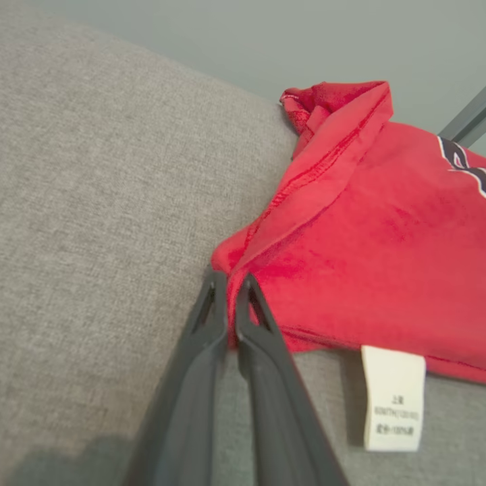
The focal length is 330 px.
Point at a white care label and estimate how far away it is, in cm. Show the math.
Pixel: (393, 366)
Edges: (393, 351), (393, 451)
Size in pixels = 451 − 351 = 100 px
Actual size ≈ 3.3 cm
Depth = focal length × actual size ÷ size in pixels = 330 × 3.3 ÷ 100 = 10.9 cm
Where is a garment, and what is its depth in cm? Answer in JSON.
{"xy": [438, 254], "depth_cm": 17.7}
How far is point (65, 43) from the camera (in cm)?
18.5
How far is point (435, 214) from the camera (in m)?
0.193
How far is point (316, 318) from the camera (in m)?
0.122
